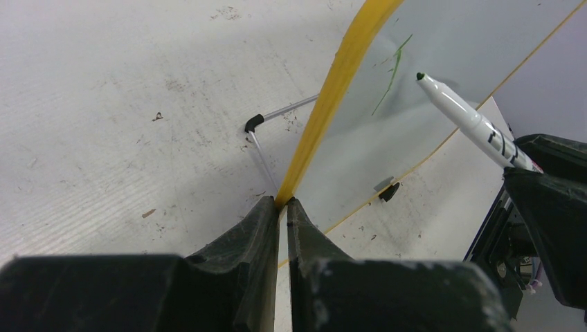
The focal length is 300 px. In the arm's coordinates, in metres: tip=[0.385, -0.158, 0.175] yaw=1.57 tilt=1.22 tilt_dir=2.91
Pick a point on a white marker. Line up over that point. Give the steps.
White marker: pixel (477, 128)
Going straight down, the gripper lands at: (196, 226)
Gap right in the picture ≈ 0.047 m
Gap up in the picture ≈ 0.025 m
Picture right, in the arm's axes = (cos(yaw), sin(yaw)) = (cos(1.57), sin(1.57)) = (0.001, 1.000)
Picture up, in the arm's axes = (-sin(yaw), cos(yaw)) = (-1.000, 0.001)
Move = gap right · picture right + gap up · picture up = 0.047 · (0.001, 1.000) + 0.025 · (-1.000, 0.001) = (-0.025, 0.047) m
New position = tip + move = (0.385, -0.158) + (-0.025, 0.047) = (0.360, -0.111) m
Length of the move = √((-0.025)² + 0.047²) = 0.053 m
Lined up before moving (within 0.02 m)? 0.053 ≥ 0.02, so no
